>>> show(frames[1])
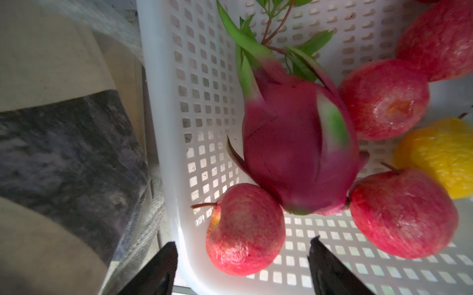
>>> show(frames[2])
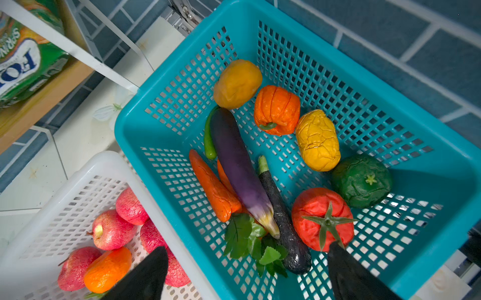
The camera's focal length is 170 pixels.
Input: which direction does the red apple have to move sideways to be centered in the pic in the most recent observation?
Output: right
